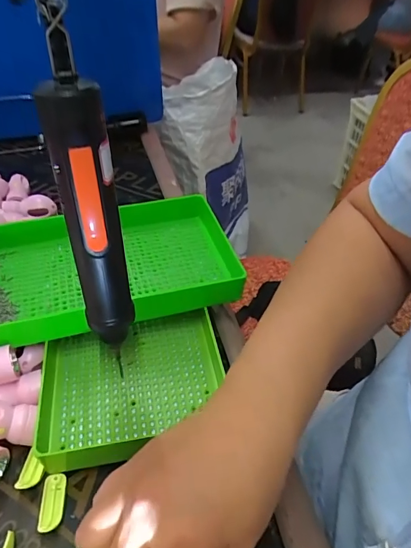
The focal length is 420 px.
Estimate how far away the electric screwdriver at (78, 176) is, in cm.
25.5
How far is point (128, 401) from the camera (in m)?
0.346
